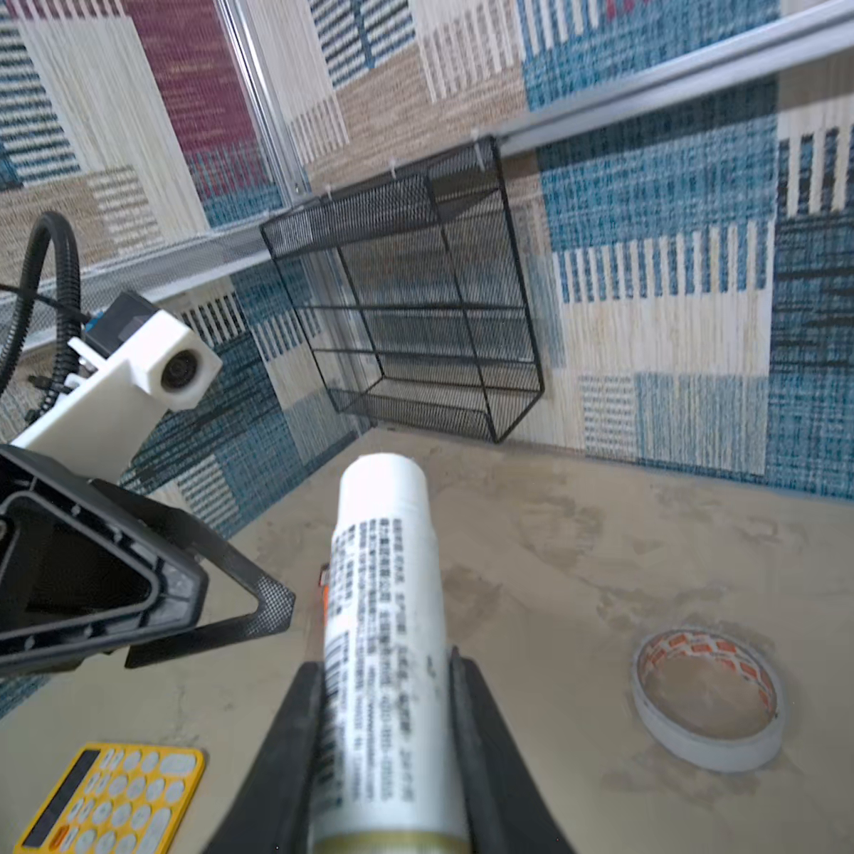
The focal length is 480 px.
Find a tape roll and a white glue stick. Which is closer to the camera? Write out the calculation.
Tape roll: pixel (718, 754), depth ≈ 30.4 cm
White glue stick: pixel (386, 775), depth ≈ 6.9 cm
Comparison: 6.9 < 30.4
Closer: white glue stick
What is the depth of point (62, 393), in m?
0.198
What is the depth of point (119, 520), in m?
0.147
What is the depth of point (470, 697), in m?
0.081
